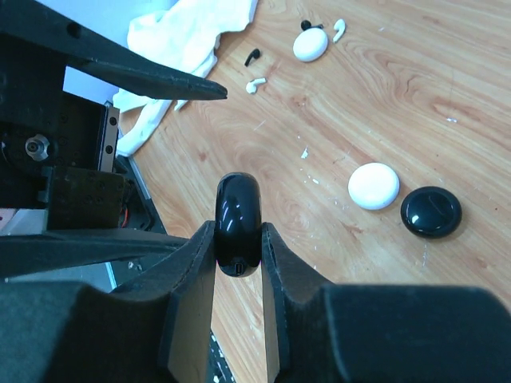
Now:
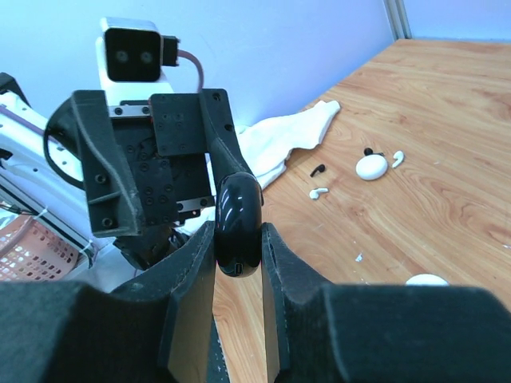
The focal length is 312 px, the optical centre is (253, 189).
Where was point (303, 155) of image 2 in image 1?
[234, 39]
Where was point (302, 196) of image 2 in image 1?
[238, 92]
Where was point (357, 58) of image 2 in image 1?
out of view
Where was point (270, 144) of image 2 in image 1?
[194, 32]
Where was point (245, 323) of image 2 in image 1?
hidden
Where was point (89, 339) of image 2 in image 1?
on the gripper
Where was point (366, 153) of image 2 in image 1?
[303, 27]
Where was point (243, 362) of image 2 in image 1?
hidden
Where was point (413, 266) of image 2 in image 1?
[358, 155]
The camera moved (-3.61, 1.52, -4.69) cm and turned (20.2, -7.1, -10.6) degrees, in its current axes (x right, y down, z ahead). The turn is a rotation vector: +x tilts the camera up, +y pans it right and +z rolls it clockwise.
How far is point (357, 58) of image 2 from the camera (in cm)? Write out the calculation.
In image 1: out of view, so can't triangulate
Depth by eye ≈ 83.9 cm
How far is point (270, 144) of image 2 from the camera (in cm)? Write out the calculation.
In image 1: (194, 32)
Lens distortion: small
With the camera's turn undone = (194, 32) rotated by (-20.2, 7.1, 10.6) degrees = (254, 150)
Shift in x = 254 - 270 = -16 px
Pixels from centre = 254 - 253 = 1 px
Depth = (focal length · move right - pixels from centre · move ahead) / shift = (312 · (-3.61) - 1 · (-4.69)) / (-16) = (-1126.32 - (-4.69)) / (-16) = -1121.63 / (-16) = 70.1 cm
